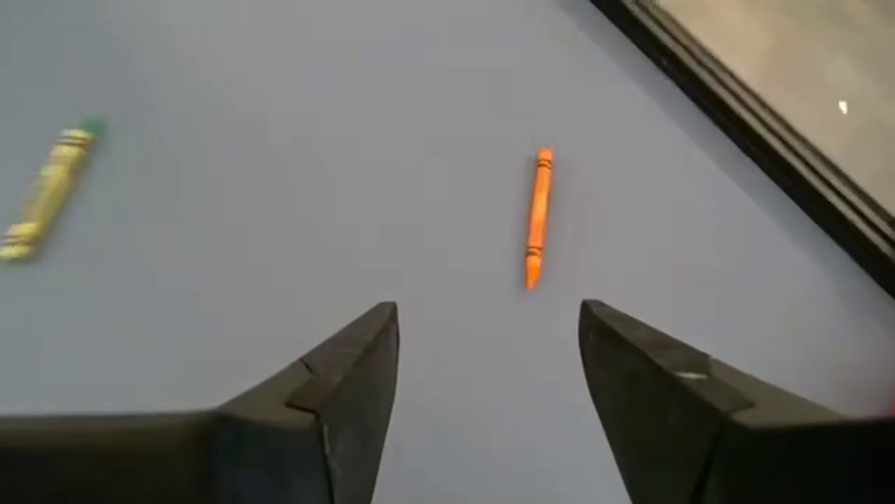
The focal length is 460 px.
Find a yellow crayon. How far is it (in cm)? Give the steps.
Position in the image: (51, 189)
Endpoints: (36, 181), (68, 198)
Apparent size = √((68 − 36)² + (198 − 181)²) = 36 px
Actual size ≈ 2.1 cm
Distance from the camera = focal length × actual size ÷ apparent size = 460 × 2.1 ÷ 36 = 26.8 cm
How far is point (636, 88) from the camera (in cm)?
33.2
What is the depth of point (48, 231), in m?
0.239
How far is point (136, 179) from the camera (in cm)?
25.7
